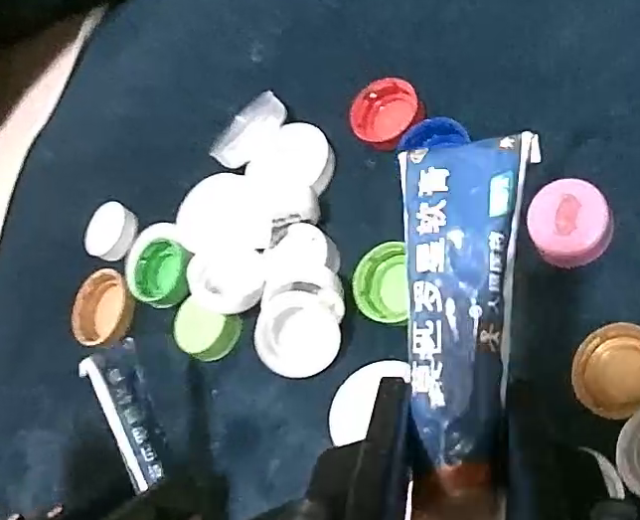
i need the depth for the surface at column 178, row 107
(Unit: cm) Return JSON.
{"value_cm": 34.6}

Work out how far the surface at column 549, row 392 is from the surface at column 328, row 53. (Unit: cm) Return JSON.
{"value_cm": 20.0}

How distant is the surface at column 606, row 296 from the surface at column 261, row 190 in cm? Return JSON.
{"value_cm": 14.5}

